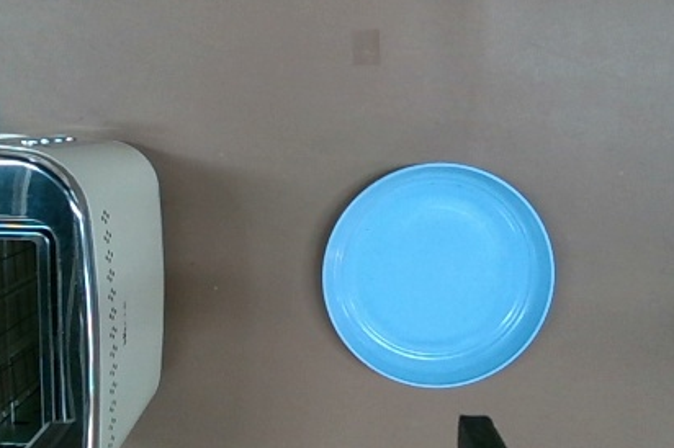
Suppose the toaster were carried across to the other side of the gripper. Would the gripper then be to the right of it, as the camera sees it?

No

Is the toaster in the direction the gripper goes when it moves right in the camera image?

No

